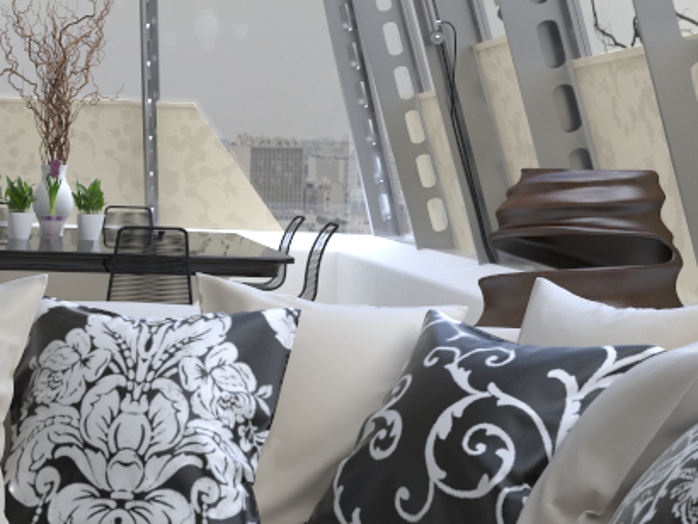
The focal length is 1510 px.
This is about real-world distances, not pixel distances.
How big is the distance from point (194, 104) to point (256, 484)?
8851 mm

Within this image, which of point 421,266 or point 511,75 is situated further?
point 421,266

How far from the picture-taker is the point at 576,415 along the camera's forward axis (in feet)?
8.95

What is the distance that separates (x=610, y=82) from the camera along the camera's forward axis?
6.41 meters

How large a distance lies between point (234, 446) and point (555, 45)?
4.38m

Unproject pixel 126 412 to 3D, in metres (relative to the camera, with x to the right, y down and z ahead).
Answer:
(-0.42, 0.28, 2.84)

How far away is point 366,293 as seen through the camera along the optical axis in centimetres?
1024

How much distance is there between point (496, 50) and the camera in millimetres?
7853

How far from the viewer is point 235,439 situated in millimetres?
2911

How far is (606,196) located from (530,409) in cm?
177

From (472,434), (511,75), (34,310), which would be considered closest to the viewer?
(472,434)

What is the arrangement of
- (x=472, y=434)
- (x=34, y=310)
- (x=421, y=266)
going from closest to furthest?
(x=472, y=434)
(x=34, y=310)
(x=421, y=266)

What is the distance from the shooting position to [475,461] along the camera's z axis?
106 inches

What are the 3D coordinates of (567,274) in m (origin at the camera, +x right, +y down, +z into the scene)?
(0.62, 0.03, 4.38)

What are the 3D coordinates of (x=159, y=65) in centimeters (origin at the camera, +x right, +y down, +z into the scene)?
(-148, -153, 1163)

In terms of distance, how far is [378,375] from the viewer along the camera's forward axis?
3.10m

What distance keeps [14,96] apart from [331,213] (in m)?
2.69

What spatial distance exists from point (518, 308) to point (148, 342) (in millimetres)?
1757

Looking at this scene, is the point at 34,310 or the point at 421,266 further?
the point at 421,266

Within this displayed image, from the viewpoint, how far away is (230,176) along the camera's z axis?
1183 cm

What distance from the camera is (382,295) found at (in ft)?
31.9

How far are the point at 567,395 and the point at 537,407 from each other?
0.06 m

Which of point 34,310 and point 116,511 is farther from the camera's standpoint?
point 34,310
